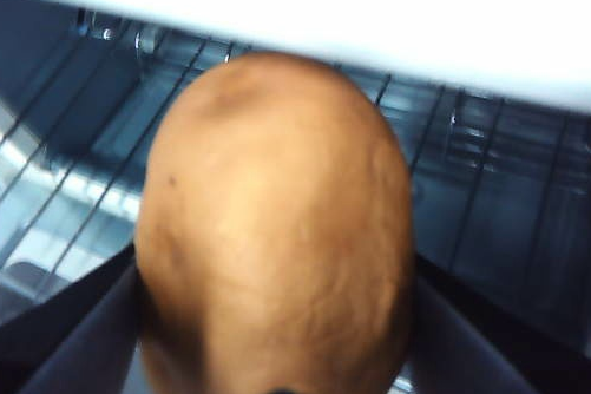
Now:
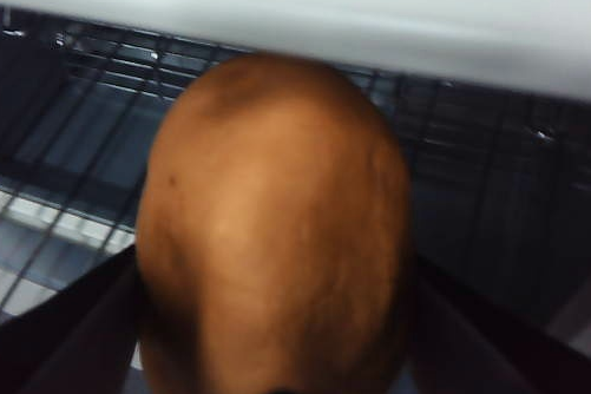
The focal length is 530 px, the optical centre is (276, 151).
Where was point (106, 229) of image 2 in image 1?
hidden
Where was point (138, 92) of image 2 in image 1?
hidden
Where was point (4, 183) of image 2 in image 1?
[87, 172]
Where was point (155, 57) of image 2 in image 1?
[228, 62]
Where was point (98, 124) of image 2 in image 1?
hidden
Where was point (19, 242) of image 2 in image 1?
[104, 227]
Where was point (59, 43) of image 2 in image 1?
[138, 44]
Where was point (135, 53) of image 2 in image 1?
[208, 57]
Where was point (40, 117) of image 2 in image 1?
[118, 113]
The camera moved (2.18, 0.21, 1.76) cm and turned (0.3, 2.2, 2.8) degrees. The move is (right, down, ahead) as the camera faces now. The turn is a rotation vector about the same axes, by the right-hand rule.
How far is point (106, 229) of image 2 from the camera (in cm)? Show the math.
Match in image 1: hidden, so can't triangulate
Depth ≈ 22.1 cm
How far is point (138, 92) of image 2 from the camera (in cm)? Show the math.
Match in image 1: hidden, so can't triangulate
Depth ≈ 27.1 cm
